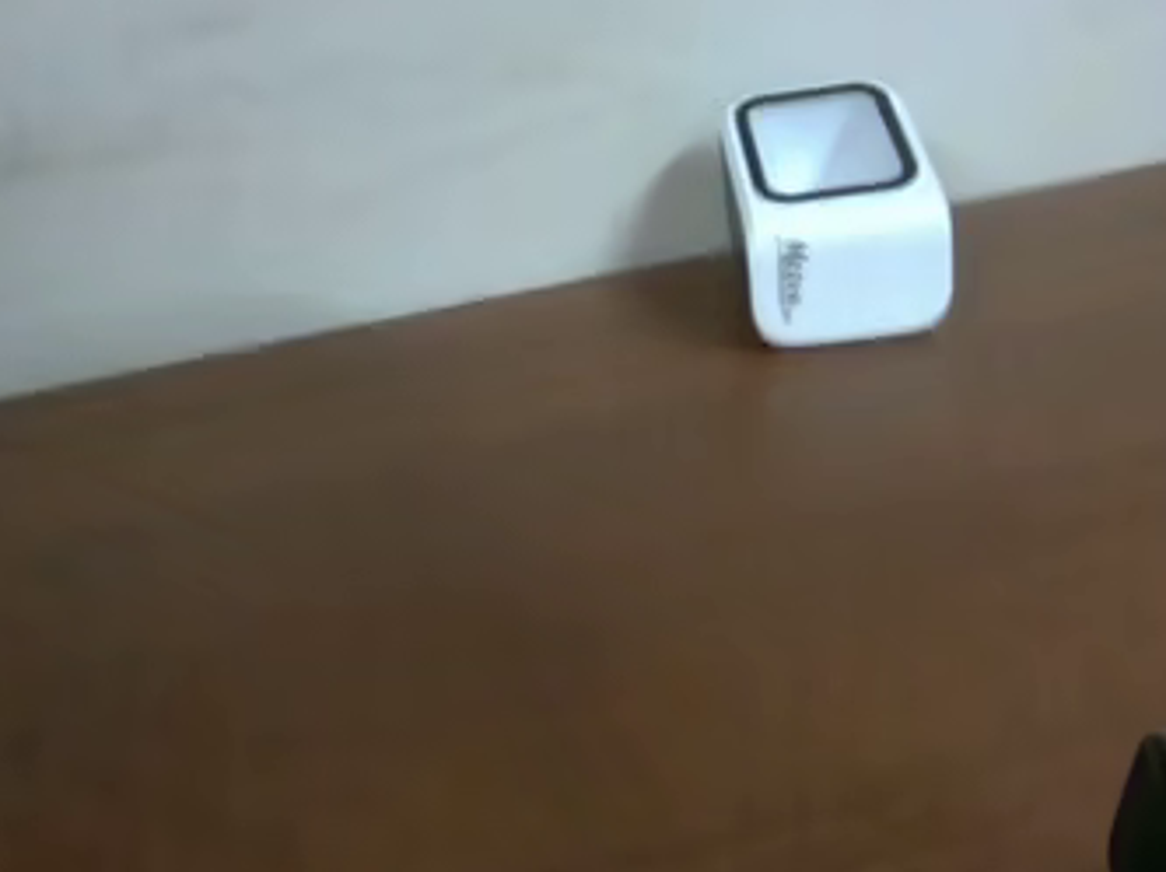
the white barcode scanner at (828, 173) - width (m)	0.088
